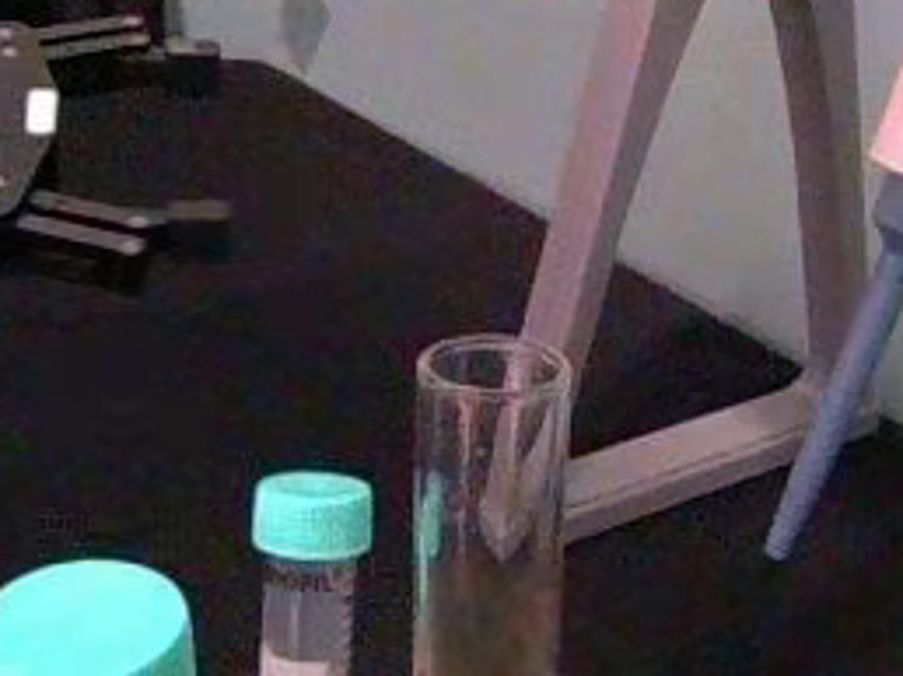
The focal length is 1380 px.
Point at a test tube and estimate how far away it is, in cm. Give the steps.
Pixel: (488, 467)
Opposite edges: (418, 668), (554, 668)
Size in pixels = 554 − 418 = 136 px
Real size ≈ 1.4 cm
Depth = focal length × real size ÷ size in pixels = 1380 × 1.4 ÷ 136 = 14.2 cm
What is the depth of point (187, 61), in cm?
44.4
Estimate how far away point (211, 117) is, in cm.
83.3
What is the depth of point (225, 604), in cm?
41.4
